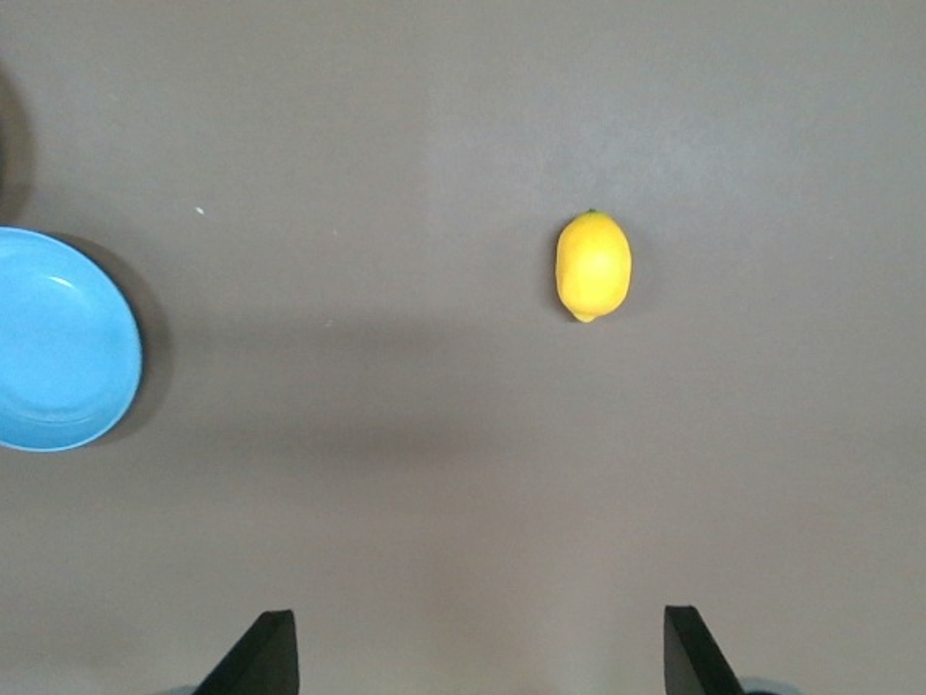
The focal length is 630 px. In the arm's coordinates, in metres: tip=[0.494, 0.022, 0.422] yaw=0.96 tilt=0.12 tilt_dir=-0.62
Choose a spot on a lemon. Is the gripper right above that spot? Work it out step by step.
Lemon: pixel (594, 263)
Spot straight below the gripper: (505, 350)
Offset right in the picture ≈ 0.074 m
Offset up in the picture ≈ 0.079 m
Picture right, in the arm's axes = (cos(yaw), sin(yaw)) = (cos(0.96), sin(0.96)) = (0.574, 0.819)
Picture up, in the arm's axes = (-sin(yaw), cos(yaw)) = (-0.819, 0.574)
Move = offset right × picture right + offset up × picture up = 0.074 × (0.574, 0.819) + 0.079 × (-0.819, 0.574) = (-0.022, 0.106) m
Target = tip + move = (0.494, 0.022) + (-0.022, 0.106) = (0.472, 0.128) m
Length of the move = √((-0.022)² + 0.106²) = 0.108 m
Lined up (within 0.02 m)? 0.108 ≥ 0.02, so no
